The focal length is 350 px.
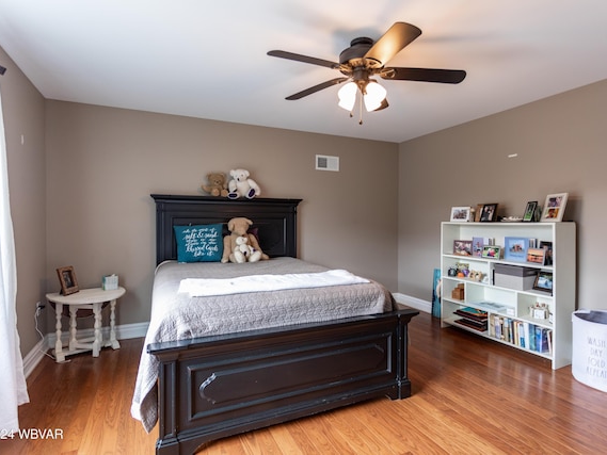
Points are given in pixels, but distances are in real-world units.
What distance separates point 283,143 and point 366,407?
3013 mm

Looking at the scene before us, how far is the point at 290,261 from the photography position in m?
3.59

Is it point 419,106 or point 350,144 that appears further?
point 350,144

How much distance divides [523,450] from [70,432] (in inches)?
96.0

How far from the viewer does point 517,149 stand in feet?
10.9

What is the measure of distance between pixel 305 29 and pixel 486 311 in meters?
2.98

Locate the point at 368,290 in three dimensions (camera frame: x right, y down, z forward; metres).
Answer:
(0.43, 0.41, 2.26)

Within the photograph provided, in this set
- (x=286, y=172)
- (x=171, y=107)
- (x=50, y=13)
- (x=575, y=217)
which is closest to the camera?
(x=50, y=13)

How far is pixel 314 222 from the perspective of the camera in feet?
14.4

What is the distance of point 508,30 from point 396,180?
117 inches

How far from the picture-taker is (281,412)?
6.43 feet

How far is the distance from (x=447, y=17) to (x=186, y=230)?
2829 mm

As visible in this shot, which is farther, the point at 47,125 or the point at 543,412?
the point at 47,125

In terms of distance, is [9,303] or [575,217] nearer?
[9,303]

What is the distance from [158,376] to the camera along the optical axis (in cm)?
171

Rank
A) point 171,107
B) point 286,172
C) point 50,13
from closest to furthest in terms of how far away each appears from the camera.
point 50,13 < point 171,107 < point 286,172

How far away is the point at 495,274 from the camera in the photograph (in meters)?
3.27

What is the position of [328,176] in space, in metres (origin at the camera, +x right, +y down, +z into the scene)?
(0.32, -0.66, 4.47)

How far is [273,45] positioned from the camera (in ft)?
7.29

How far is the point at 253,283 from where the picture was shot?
2215 millimetres

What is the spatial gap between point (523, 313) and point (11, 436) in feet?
12.4

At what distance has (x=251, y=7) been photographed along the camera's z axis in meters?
1.84

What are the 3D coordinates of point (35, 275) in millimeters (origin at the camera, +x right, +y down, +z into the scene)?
(-2235, 402, 3008)
